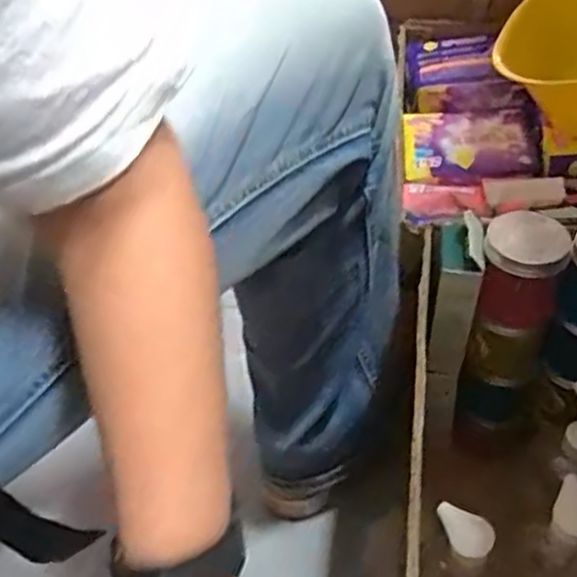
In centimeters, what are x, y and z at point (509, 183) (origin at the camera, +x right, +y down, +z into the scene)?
(23.4, -11.1, 68.2)

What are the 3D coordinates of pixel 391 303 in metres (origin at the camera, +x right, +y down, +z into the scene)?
(0.096, 0.013, 0.605)

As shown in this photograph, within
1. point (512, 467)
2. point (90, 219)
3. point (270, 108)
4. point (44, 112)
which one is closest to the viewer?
point (44, 112)

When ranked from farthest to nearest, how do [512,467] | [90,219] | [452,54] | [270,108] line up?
[452,54] > [512,467] > [270,108] > [90,219]

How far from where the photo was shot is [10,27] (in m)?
0.23

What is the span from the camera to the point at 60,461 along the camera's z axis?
64.6cm

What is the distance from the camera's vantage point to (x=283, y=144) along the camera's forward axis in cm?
41.9

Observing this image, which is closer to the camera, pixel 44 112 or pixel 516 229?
pixel 44 112

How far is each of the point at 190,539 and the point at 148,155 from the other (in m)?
0.17

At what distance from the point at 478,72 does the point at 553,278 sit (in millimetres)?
360

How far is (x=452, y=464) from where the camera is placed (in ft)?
2.12

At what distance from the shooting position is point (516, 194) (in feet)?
2.22

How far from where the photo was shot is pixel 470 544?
490 mm

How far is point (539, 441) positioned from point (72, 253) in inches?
18.71

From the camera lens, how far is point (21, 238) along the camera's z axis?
40.6 cm

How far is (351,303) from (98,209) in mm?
257

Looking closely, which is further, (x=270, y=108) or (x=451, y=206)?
(x=451, y=206)

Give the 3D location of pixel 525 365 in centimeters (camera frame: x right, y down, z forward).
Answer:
(21.1, 6.8, 57.2)

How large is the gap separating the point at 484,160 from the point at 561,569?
41.3 centimetres

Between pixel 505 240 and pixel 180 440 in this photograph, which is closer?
pixel 180 440

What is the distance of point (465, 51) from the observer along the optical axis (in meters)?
0.79

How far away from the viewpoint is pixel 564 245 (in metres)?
0.50

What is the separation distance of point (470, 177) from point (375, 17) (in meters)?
0.31
